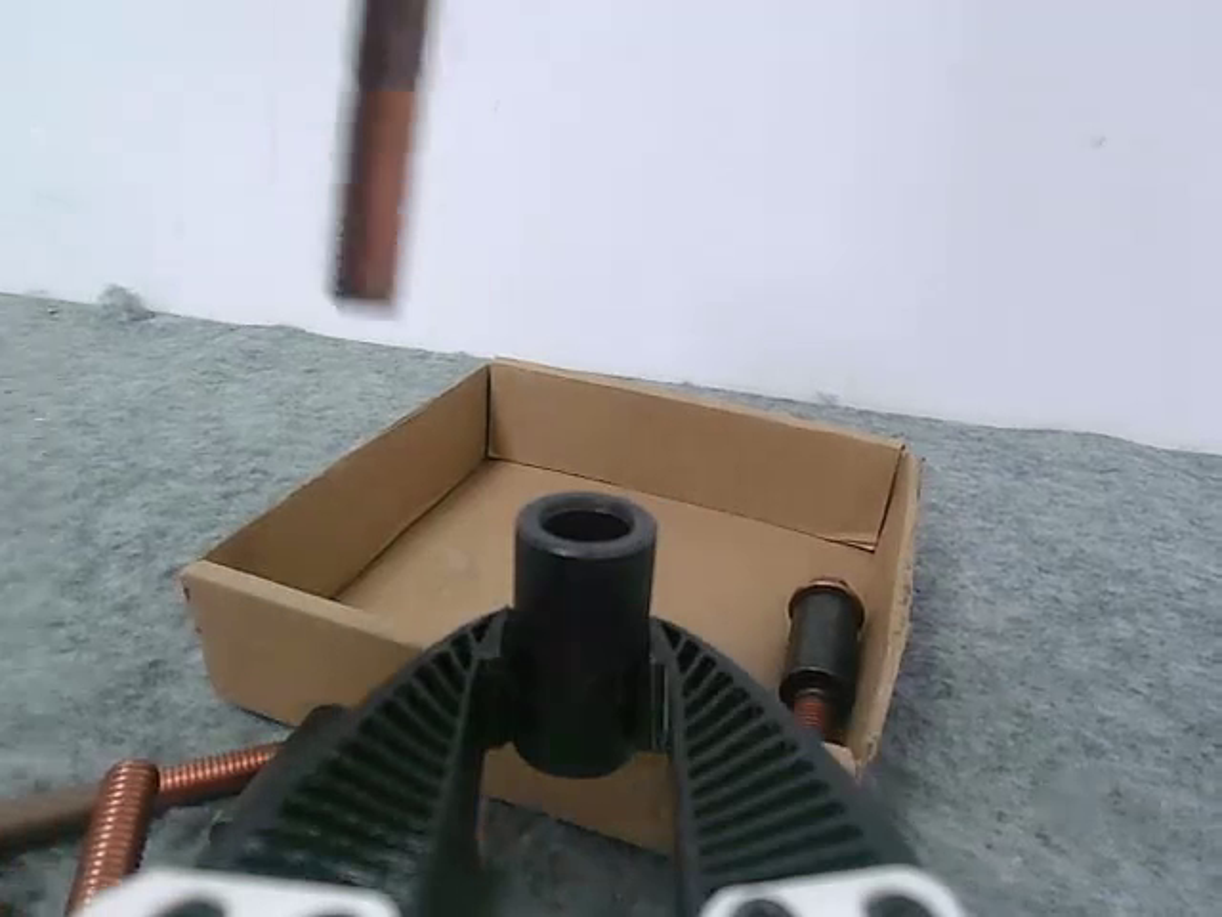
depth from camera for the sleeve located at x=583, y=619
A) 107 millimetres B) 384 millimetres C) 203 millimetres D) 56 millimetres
A
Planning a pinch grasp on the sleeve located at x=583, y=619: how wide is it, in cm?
1.9 centimetres
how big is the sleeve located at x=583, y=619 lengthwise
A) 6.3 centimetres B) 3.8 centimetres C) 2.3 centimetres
B
